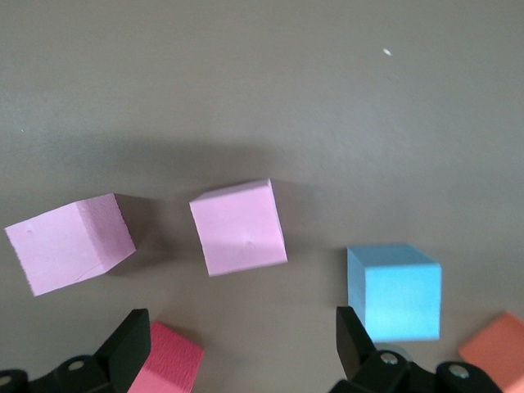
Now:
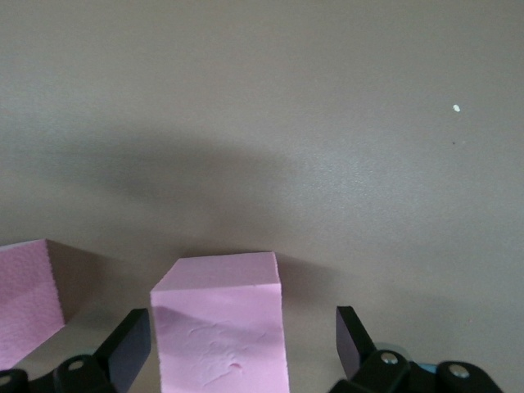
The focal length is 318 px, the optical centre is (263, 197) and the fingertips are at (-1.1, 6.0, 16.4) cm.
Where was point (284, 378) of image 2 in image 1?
[282, 248]
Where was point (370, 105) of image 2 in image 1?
[322, 60]
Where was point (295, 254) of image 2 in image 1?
[285, 178]
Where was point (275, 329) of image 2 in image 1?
[271, 215]
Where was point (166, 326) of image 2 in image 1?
[203, 222]
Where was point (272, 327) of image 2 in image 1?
[269, 213]
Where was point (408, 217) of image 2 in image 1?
[363, 140]
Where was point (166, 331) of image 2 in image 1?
[203, 225]
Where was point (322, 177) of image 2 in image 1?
[296, 118]
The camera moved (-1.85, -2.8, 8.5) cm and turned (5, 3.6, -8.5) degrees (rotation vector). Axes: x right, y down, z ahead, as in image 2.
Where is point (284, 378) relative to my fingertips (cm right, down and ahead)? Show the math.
Match in image 1: (282, 248)
Lens distortion: small
Without the rotation = (282, 248) rotated by (-5, -3.6, 8.5) degrees = (252, 278)
Shift in y = 278 − 378 = -100 px
Pixels from centre = 278 − 197 = 81 px
Depth = (focal length × move down − pixels from centre × move ahead) ÷ shift = (318 × (-2.8) − 81 × 8.5) ÷ (-100) = (-890.4 − 688.5) ÷ (-100) = -1578.9 ÷ (-100) = 15.8 cm
Right of the camera = (x − centre x) × depth ÷ focal length = (284 − 263) × 15.8 ÷ 318 = 1.0 cm
Down from the camera = (y − centre y) × depth ÷ focal length = (378 − 197) × 15.8 ÷ 318 = 9.0 cm
From the fingertips = (right, down, depth) − fingertips = (1.0, 9.0, 15.8) − (-1.1, 6.0, 16.4) = (2.1, 3.0, -0.6) cm
Between the fingers? no
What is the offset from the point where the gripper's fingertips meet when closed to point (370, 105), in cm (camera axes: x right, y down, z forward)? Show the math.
Match in image 1: (322, 60)
Lens distortion: small
Without the rotation = (322, 60) rotated by (-5, -3.6, 8.5) degrees = (317, 101)
Shift in x = 317 − 370 = -53 px
Pixels from centre = 317 − 263 = 54 px
Depth = (focal length × move right − pixels from centre × move ahead) ÷ shift = (318 × (-1.85) − 54 × 8.5) ÷ (-53) = (-588.3 − 459) ÷ (-53) = -1047.3 ÷ (-53) = 19.8 cm
Right of the camera = (x − centre x) × depth ÷ focal length = (370 − 263) × 19.8 ÷ 318 = 6.7 cm
Down from the camera = (y − centre y) × depth ÷ focal length = (105 − 197) × 19.8 ÷ 318 = -5.7 cm
From the fingertips = (right, down, depth) − fingertips = (6.7, -5.7, 19.8) − (-1.1, 6.0, 16.4) = (7.8, -11.7, 3.4) cm
Between the fingers? no
